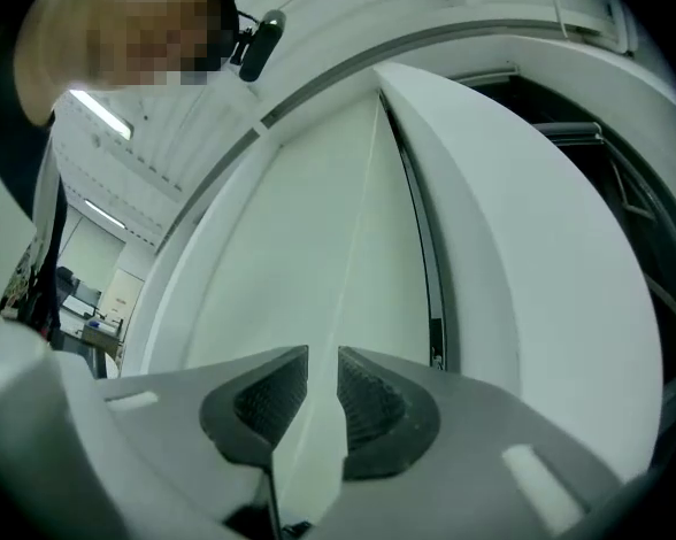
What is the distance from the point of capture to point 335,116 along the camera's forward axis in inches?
29.54

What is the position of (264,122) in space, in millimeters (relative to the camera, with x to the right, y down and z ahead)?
(-519, -1088, 961)

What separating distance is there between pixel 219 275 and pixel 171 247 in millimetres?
1799

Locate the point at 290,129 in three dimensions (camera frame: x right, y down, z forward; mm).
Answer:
(-300, -929, 917)

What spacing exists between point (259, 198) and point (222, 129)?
1209mm

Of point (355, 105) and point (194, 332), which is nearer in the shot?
point (194, 332)

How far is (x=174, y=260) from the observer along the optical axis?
4.994 feet

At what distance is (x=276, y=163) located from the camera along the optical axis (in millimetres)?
824

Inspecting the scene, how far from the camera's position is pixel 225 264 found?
1.835 feet

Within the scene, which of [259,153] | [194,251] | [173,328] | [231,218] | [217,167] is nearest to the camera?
[173,328]

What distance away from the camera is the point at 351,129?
54.9cm

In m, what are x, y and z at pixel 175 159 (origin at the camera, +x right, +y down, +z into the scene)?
(-1.838, -1.265, 1.266)

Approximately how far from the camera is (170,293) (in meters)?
0.446

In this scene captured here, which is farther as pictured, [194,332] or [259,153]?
[259,153]

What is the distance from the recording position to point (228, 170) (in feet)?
4.139

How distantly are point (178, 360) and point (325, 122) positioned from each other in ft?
4.203

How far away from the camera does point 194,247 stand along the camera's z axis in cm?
53.4

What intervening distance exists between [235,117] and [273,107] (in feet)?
1.581

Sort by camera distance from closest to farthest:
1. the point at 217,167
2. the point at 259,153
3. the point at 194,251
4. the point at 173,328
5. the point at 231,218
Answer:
1. the point at 173,328
2. the point at 194,251
3. the point at 231,218
4. the point at 259,153
5. the point at 217,167

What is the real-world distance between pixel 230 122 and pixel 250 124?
343mm

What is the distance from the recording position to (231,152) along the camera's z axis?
1146 millimetres

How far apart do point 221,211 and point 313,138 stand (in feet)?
1.851

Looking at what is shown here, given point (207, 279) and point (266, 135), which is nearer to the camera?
point (207, 279)
